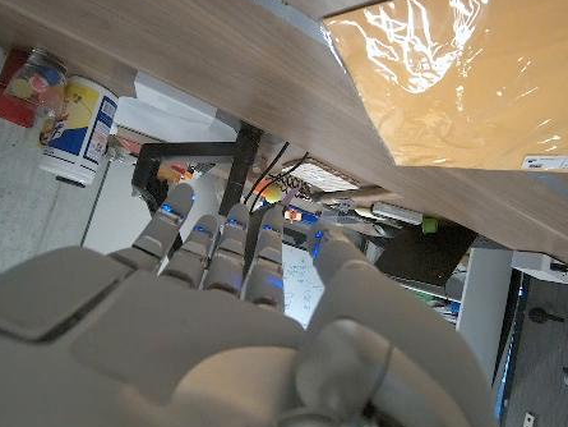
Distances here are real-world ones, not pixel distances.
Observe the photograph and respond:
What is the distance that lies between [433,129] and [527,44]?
0.136 metres

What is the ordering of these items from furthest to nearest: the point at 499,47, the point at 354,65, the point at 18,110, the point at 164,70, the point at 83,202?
the point at 83,202 > the point at 18,110 > the point at 164,70 > the point at 354,65 > the point at 499,47

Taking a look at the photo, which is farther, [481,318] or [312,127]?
[481,318]

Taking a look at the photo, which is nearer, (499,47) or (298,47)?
(499,47)

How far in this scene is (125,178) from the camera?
1765 mm

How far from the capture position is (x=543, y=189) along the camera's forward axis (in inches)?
16.76

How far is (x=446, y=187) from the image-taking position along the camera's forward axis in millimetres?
517

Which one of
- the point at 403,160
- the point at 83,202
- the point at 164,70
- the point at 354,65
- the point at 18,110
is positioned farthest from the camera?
the point at 83,202

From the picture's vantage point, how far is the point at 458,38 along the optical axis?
0.742 ft

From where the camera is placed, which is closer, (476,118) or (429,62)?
(429,62)

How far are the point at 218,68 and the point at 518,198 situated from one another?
50.6cm

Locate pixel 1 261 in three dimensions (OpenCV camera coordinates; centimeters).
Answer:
(-86.2, 13.6, 83.6)

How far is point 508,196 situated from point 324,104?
1.154 feet

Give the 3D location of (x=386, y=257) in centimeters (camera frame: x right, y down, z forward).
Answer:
(35.6, 14.4, 99.9)

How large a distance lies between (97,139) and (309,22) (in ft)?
1.957

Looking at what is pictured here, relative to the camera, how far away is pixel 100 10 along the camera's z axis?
0.324 meters

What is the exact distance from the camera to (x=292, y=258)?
2059 millimetres

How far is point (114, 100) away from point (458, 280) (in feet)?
6.409

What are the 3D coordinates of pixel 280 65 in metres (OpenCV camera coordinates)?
(-0.005, -0.155, 0.327)

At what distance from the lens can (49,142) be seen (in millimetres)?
594

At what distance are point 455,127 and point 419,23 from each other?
0.491ft

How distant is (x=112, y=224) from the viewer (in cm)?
172.7

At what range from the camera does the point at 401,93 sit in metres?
0.305
